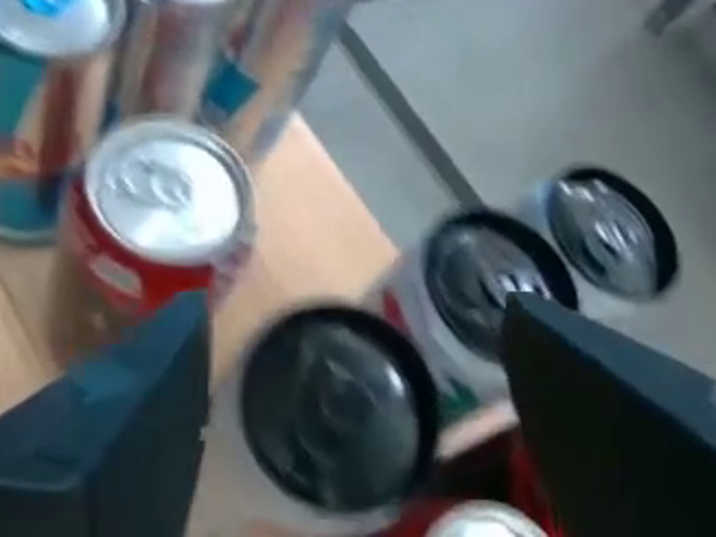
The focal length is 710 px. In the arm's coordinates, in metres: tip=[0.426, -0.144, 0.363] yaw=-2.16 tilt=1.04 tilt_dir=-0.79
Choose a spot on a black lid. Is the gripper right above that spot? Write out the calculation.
Black lid: at (340, 419)
Spot straight below the gripper: (255, 466)
Gap right in the picture ≈ 0.021 m
Gap up in the picture ≈ 0.013 m
Picture right, in the arm's axes = (cos(yaw), sin(yaw)) = (cos(-2.16), sin(-2.16)) = (-0.556, -0.831)
Picture up, in the arm's axes = (-sin(yaw), cos(yaw)) = (0.831, -0.556)
Move = gap right · picture right + gap up · picture up = 0.021 · (-0.556, -0.831) + 0.013 · (0.831, -0.556) = (-0.001, -0.025) m
Goal = tip + move = (0.426, -0.144) + (-0.001, -0.025) = (0.425, -0.169) m
Distance to move = √((-0.001)² + (-0.025)²) = 0.025 m
Lined up (within 0.02 m)? 0.025 ≥ 0.02, so no
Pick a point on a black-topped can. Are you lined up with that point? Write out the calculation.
Black-topped can: at (484, 257)
Spot straight below the gripper: (255, 466)
Gap right in the picture ≈ 0.069 m
Gap up in the picture ≈ 0.069 m
Picture right, in the arm's axes = (cos(yaw), sin(yaw)) = (cos(-2.16), sin(-2.16)) = (-0.556, -0.831)
Picture up, in the arm's axes = (-sin(yaw), cos(yaw)) = (0.831, -0.556)
Move = gap right · picture right + gap up · picture up = 0.069 · (-0.556, -0.831) + 0.069 · (0.831, -0.556) = (0.019, -0.096) m
Goal = tip + move = (0.426, -0.144) + (0.019, -0.096) = (0.445, -0.240) m
Distance to move = √(0.019² + (-0.096)²) = 0.098 m
Lined up (within 0.02 m)? 0.098 ≥ 0.02, so no
